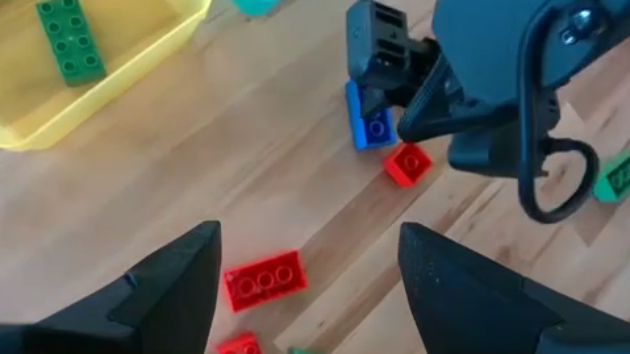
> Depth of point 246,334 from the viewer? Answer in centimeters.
34.1 cm.
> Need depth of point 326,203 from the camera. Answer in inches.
15.3 in.
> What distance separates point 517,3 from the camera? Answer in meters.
0.188 m.
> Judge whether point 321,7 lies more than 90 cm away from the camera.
No.
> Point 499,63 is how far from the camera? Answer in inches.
7.9 in.
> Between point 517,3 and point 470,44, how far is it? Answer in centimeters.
2.6 cm.
